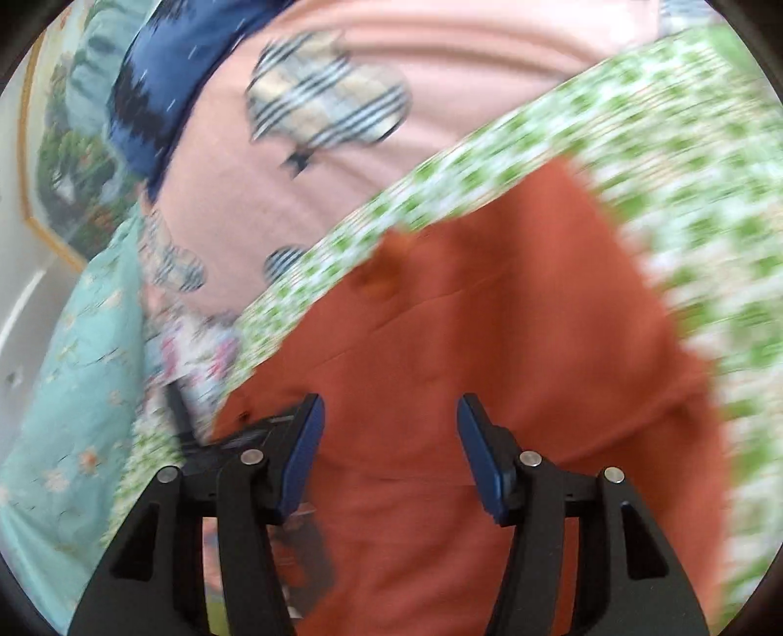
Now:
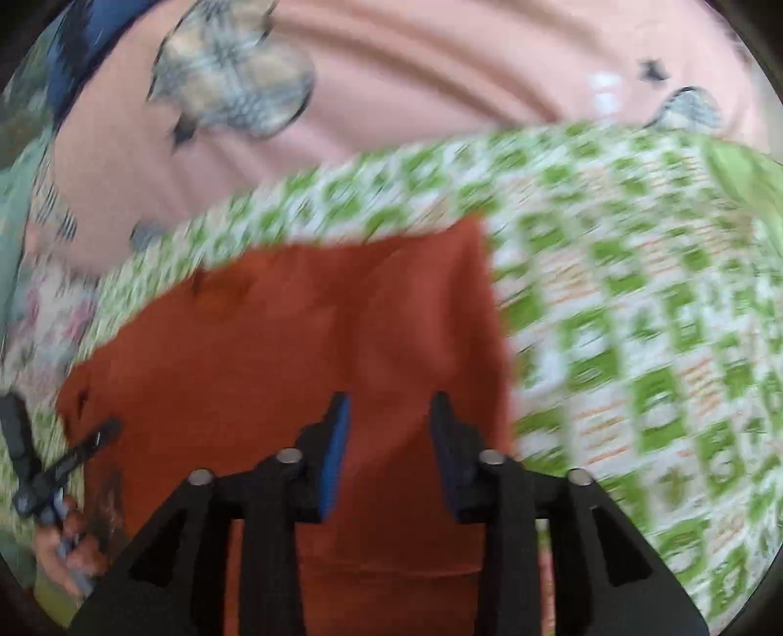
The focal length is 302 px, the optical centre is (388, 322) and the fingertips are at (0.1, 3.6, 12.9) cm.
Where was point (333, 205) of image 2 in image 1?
[462, 177]
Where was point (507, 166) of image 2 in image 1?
[580, 108]
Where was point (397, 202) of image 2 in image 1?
[515, 159]
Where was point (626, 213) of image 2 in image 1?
[679, 112]
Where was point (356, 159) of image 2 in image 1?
[468, 136]
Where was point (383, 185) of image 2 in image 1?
[498, 149]
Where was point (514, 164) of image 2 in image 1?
[583, 106]
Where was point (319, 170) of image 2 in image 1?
[439, 155]
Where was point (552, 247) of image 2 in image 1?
[638, 154]
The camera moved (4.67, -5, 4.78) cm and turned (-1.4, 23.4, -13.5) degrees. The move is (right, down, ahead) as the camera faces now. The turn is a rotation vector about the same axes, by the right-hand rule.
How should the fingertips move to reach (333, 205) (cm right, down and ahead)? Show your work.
In image 1: (462, 177)
Lens distortion: too large to triangulate
Estimated depth: about 27.1 cm
Right of the camera: about -5.3 cm
Down from the camera: about -11.2 cm
From the fingertips = (right, down, depth) - fingertips = (-5.3, -11.2, 27.1) - (0.1, 3.6, 12.9) = (-5.4, -14.8, 14.2) cm
If I closed now, would that point be between the fingertips? no
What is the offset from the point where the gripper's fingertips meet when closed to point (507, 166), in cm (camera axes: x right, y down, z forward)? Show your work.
In image 1: (580, 108)
Lens distortion: too large to triangulate
Estimated depth: about 22.5 cm
Right of the camera: about 10.5 cm
Down from the camera: about -13.7 cm
From the fingertips = (right, down, depth) - fingertips = (10.5, -13.7, 22.5) - (0.1, 3.6, 12.9) = (10.4, -17.3, 9.6) cm
If I closed now, would that point be between the fingertips? no
